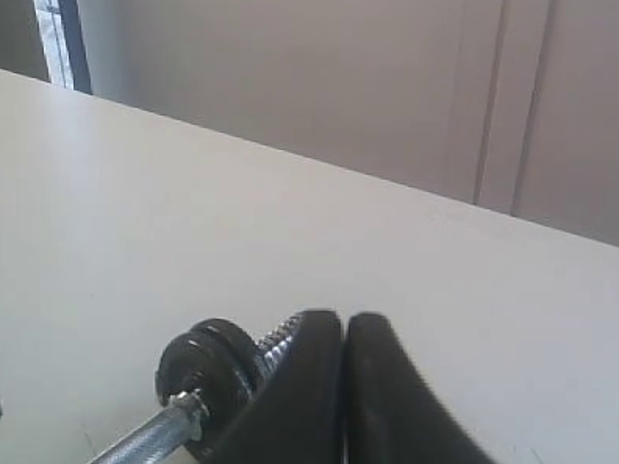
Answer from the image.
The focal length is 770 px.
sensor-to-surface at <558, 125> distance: 1.022m
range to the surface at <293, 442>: 0.081m
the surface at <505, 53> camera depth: 1.003m
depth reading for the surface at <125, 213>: 0.736m
